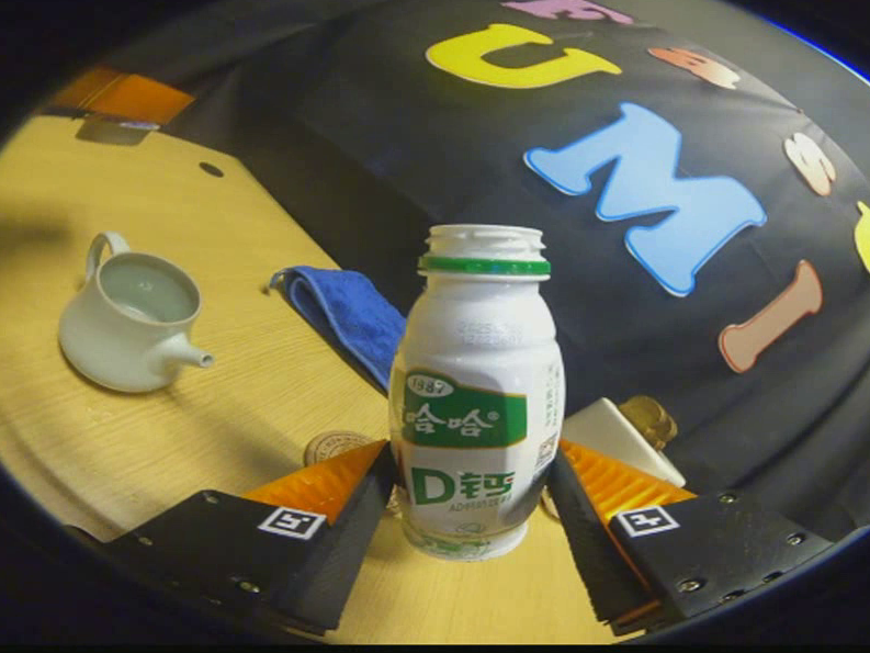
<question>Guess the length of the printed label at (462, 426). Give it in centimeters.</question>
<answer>roughly 3.9 cm</answer>
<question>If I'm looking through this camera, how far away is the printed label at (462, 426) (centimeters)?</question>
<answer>roughly 9.8 cm</answer>
